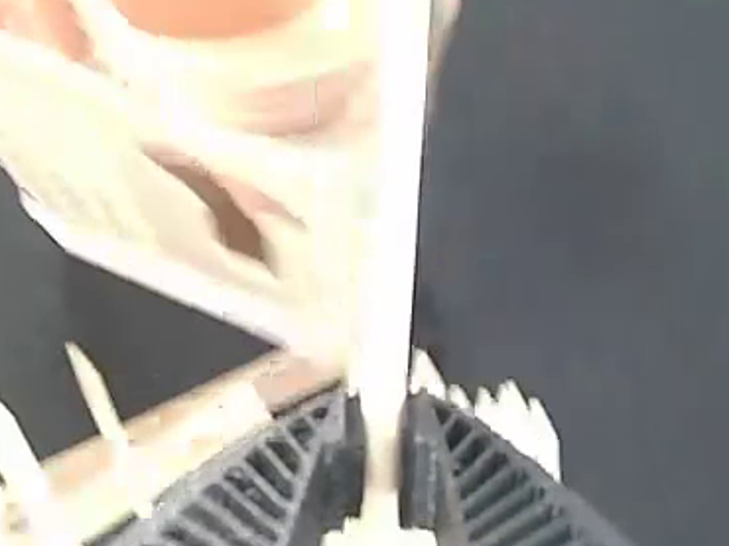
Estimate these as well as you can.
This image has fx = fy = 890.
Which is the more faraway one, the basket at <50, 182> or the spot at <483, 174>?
spot at <483, 174>

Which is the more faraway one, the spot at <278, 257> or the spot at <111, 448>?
spot at <111, 448>

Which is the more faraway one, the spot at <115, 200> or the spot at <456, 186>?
spot at <456, 186>

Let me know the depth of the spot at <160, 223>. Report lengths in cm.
30.7

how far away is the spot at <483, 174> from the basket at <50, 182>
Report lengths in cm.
17.1

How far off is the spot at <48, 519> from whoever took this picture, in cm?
33.7

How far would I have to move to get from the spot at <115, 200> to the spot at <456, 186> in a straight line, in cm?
14.3

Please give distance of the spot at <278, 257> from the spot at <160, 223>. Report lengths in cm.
4.6

